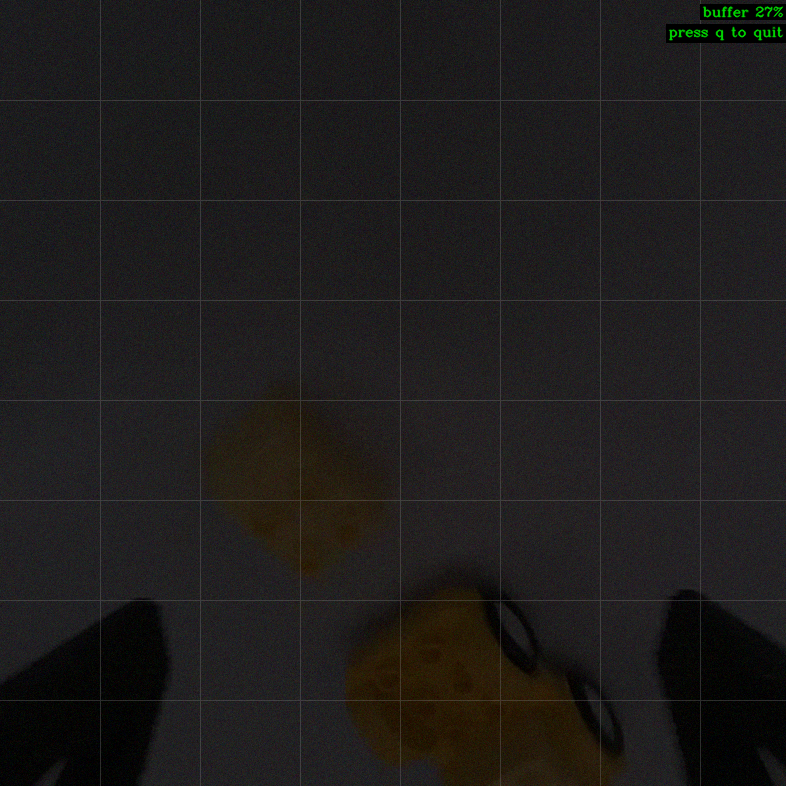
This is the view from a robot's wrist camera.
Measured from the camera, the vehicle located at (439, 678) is 0.189 metres away.
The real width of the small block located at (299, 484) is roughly 0.049 metres.
